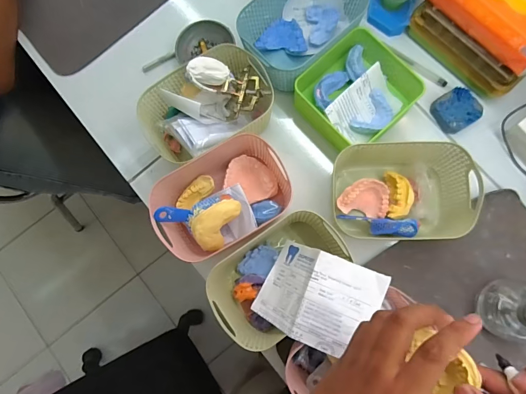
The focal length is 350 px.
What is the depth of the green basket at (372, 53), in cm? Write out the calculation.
Endpoints: (315, 129), (392, 52)
True span ≈ 15.3 cm
Span in pixels = √((392 - 315)² + (129 - 52)²) = 109 px
Depth = focal length × true span / span in pixels = 350 × 15.3 / 109 = 49.1 cm
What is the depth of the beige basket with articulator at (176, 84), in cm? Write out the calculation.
Endpoints: (146, 135), (268, 75)
True span ≈ 18.7 cm
Span in pixels = √((268 - 146)² + (135 - 75)²) = 136 px
Depth = focal length × true span / span in pixels = 350 × 18.7 / 136 = 48.1 cm
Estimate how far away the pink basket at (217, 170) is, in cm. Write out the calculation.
Endpoints: (156, 235), (283, 163)
True span ≈ 19.8 cm
Span in pixels = √((283 - 156)² + (235 - 163)²) = 146 px
Depth = focal length × true span / span in pixels = 350 × 19.8 / 146 = 47.5 cm
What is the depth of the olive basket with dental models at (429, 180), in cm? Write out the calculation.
Endpoints: (331, 190), (484, 190)
True span ≈ 20.4 cm
Span in pixels = 484 - 331 = 153 px
Depth = focal length × true span / span in pixels = 350 × 20.4 / 153 = 46.7 cm
